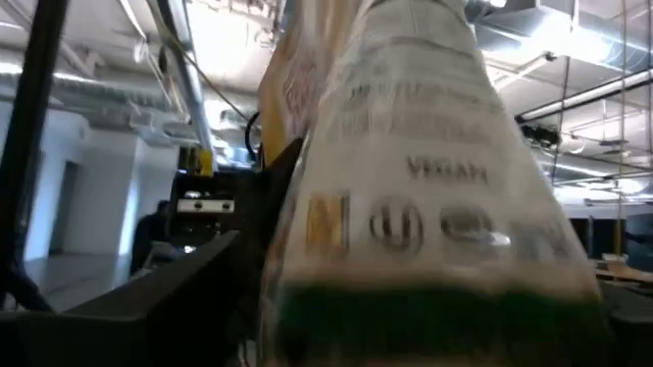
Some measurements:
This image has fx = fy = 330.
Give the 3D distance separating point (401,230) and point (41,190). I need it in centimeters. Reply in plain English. roughly 575 cm
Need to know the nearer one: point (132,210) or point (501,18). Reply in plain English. Point (501,18) is closer.
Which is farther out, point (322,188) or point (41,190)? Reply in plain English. Point (41,190) sits farther back.
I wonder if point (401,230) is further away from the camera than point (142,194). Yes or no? no
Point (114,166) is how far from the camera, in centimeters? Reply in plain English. It's roughly 488 cm from the lens.
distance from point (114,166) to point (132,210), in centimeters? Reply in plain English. It's about 70 cm.
